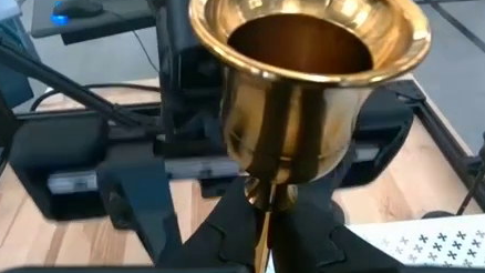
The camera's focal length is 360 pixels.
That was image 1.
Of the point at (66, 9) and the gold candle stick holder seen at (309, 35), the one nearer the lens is the gold candle stick holder seen at (309, 35).
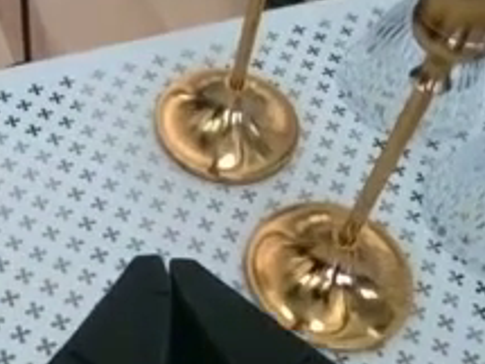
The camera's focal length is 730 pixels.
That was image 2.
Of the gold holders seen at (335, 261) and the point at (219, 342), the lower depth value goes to the point at (219, 342).
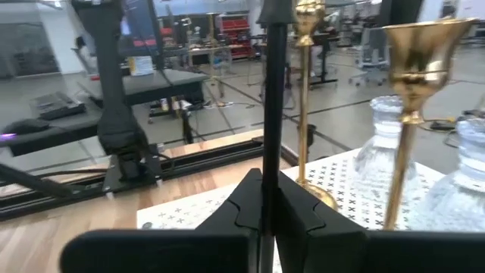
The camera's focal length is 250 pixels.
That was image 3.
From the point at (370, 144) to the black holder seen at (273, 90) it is 21 centimeters.
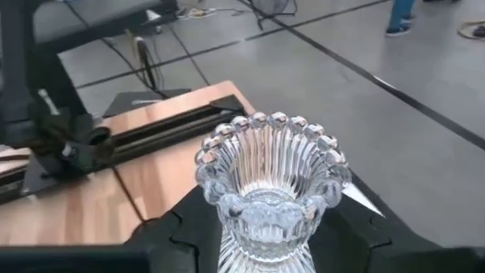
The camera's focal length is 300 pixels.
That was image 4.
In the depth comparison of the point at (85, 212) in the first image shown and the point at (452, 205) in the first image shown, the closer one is the point at (85, 212) in the first image shown.
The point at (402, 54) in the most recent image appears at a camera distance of 246 centimeters.
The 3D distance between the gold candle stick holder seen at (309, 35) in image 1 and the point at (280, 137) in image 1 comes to 3 centimeters.
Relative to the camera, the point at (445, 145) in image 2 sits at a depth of 36 centimeters.
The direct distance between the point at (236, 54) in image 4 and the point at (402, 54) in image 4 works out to 141 centimeters.
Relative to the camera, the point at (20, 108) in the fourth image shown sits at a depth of 45 centimeters.
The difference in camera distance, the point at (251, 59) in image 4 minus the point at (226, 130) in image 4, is 256 centimeters.
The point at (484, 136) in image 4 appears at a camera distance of 170 centimeters.
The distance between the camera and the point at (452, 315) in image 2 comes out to 31 centimeters.
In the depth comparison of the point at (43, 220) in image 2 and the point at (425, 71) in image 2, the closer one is the point at (425, 71) in image 2.
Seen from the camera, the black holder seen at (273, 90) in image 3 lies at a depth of 7 centimeters.
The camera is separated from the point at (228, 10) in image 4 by 368 centimeters.
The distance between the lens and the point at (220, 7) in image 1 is 8 centimeters.
